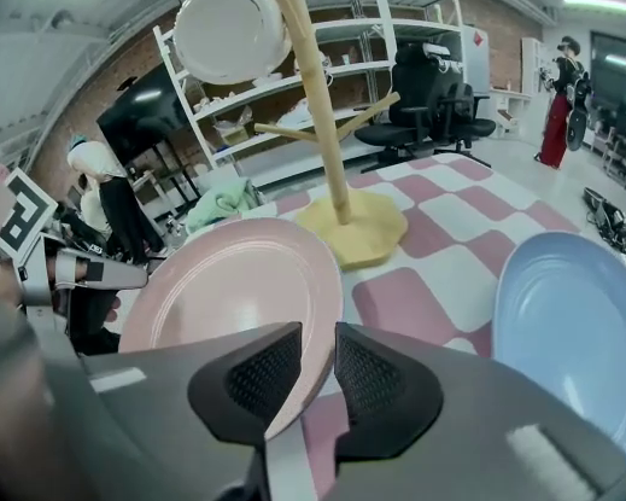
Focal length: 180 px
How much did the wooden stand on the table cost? Can't tell from the photo.
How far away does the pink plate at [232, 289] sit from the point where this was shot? 207 mm.
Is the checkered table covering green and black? No, it's pink and white.
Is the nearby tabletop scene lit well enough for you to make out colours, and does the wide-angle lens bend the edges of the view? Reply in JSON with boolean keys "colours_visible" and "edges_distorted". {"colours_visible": true, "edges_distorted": true}
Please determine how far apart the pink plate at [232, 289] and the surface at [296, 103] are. 2340 mm.
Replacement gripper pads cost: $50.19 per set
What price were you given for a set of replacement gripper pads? A set of replacement gripper pads costs $50.19.
